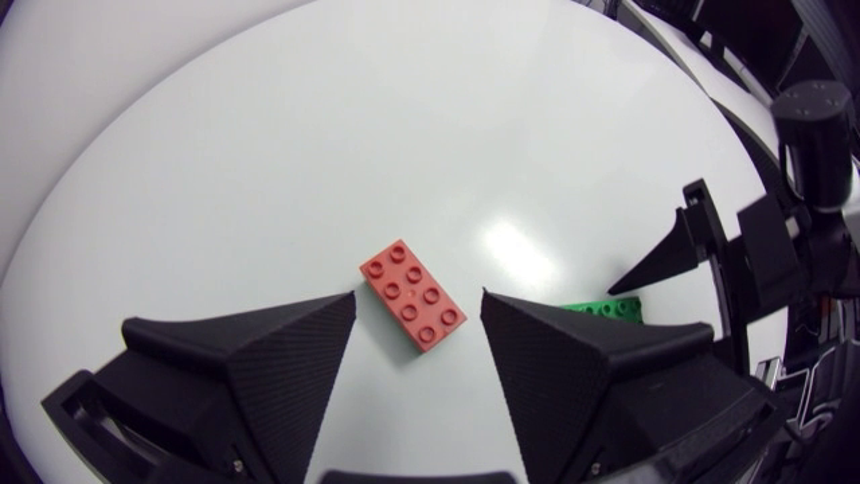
Measured across, the red brick comes to 3.2 cm.
In real life, the red brick is about 6.3 cm long.
In this image, the depth of the red brick is roughly 17.2 cm.
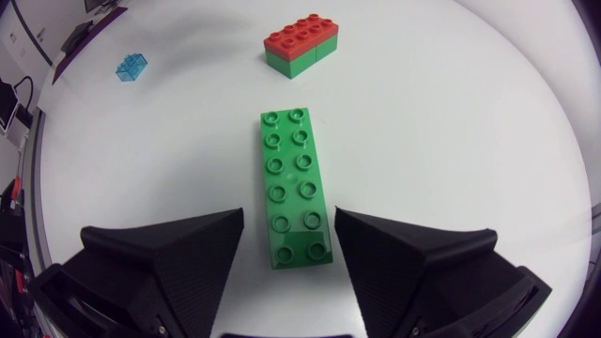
Measured across, the long green brick comes to 3.0 cm.
In this image, the depth of the long green brick is roughly 11.7 cm.
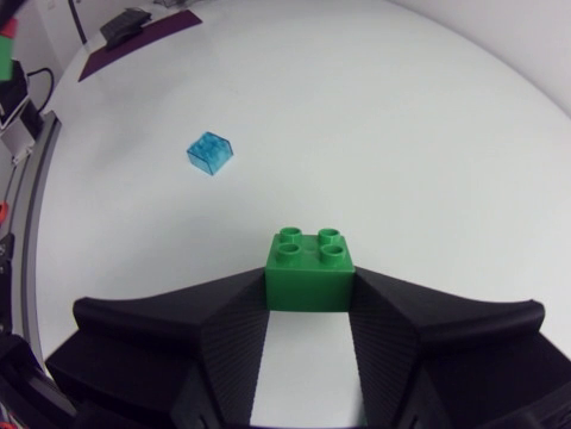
Measured across, the small green brick comes to 3.3 cm.
In this image, the depth of the small green brick is roughly 9.7 cm.
